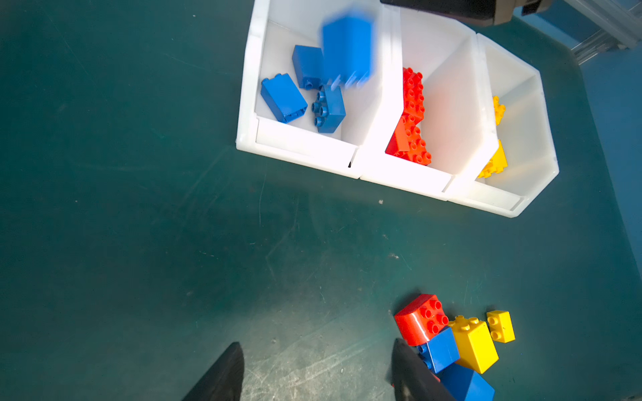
Query: Rotating the picture 90 degrees counterclockwise, which would sit farther right, the yellow lego near (475, 346) or the blue brick near (282, 95)?
a) the blue brick
b) the yellow lego
Result: b
Query: A sideways reach starts at the blue brick near (282, 95) and ends at the yellow lego near (475, 346). Which image direction is that, left or right?
a) left
b) right
Result: b
